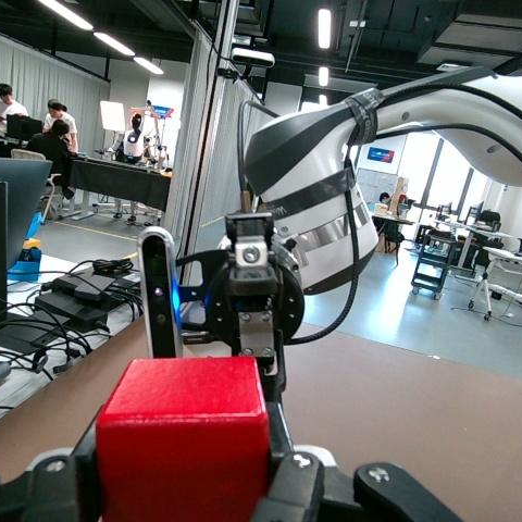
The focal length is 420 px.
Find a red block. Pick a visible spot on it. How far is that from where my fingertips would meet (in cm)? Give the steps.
Where the fingertips would meet: at (191, 425), depth ≈ 16.4 cm
Red block: at (184, 439), depth ≈ 12.0 cm
Ahead = object depth - fingertip depth = 12.0 - 16.4 = -4.4 cm
Right of the fingertips ≈ 0.1 cm
Down from the fingertips ≈ -1.2 cm
Distance = √(ahead² + right² + down²) = √((-4.4)² + 0.1² + (-1.2)²) = 4.6 cm
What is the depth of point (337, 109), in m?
0.432
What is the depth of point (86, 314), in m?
1.045
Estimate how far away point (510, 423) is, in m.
0.964
